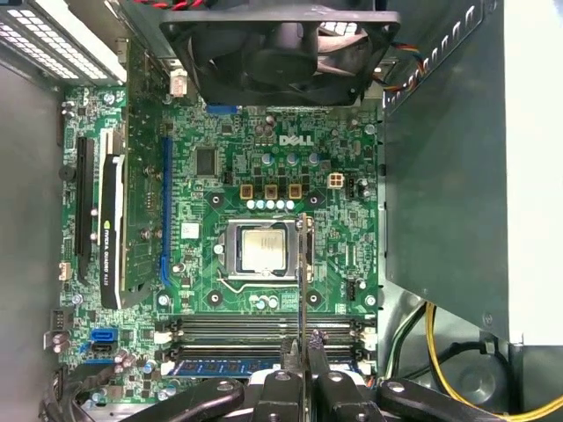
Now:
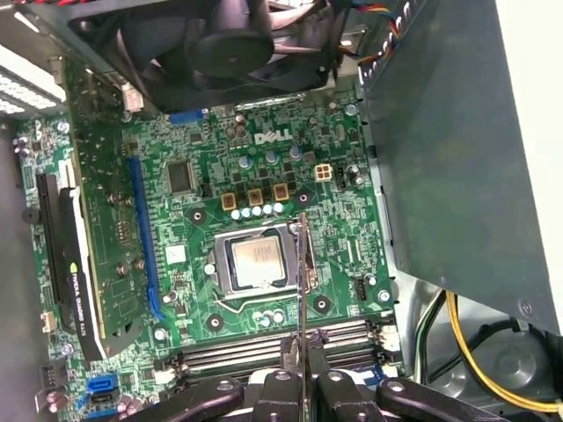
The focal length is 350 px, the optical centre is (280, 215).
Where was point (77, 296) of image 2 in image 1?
[106, 250]
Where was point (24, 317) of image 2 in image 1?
[44, 263]
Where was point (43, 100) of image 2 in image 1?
[97, 72]
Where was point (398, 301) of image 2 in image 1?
[382, 307]
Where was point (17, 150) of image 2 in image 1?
[64, 112]
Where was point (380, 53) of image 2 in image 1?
[405, 85]
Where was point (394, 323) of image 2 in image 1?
[375, 326]
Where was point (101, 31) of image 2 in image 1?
[184, 34]
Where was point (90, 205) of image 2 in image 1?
[130, 173]
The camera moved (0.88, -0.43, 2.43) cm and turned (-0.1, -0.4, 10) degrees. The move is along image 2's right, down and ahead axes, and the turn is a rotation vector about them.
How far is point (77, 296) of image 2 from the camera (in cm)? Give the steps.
In image 1: (106, 250)
Lens distortion: small
With the camera's turn undone = (106, 250) rotated by (0.1, 0.4, -10) degrees = (118, 279)
Shift in x = 118 − 77 = 41 px
Pixels from centre = 118 − 280 = -162 px
Depth = (focal length × move right − pixels from centre × move ahead) / shift = (350 × 0.88 − (-162) × 2.43) / 41 = (308 − (-393.66)) / 41 = 701.66 / 41 = 17.1 cm
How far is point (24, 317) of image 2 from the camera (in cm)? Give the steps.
In image 1: (44, 263)
Lens distortion: small
With the camera's turn undone = (44, 263) rotated by (0.1, 0.4, -10) degrees = (59, 302)
Shift in x = 59 − 24 = 35 px
Pixels from centre = 59 − 280 = -221 px
Depth = (focal length × move right − pixels from centre × move ahead) / shift = (350 × 0.88 − (-221) × 2.43) / 35 = (308 − (-537.03)) / 35 = 845.03 / 35 = 24.1 cm
